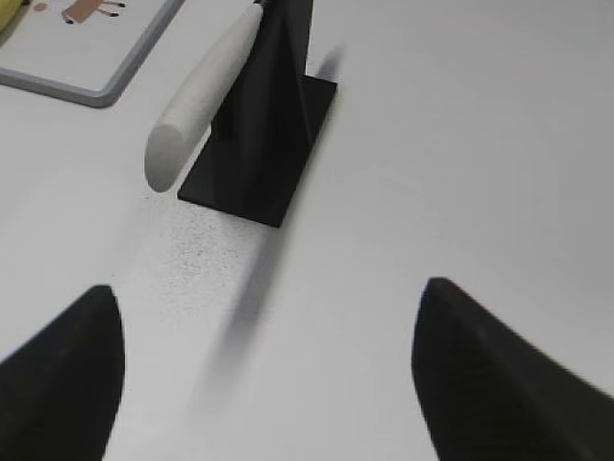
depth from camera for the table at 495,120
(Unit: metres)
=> Roughly 0.479 metres
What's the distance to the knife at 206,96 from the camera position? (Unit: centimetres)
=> Roughly 27.5 centimetres
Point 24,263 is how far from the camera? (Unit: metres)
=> Roughly 0.379 metres
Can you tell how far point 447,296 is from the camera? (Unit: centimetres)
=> Roughly 11.0 centimetres
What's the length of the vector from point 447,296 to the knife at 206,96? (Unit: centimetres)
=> Roughly 19.4 centimetres
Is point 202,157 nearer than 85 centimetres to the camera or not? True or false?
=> True
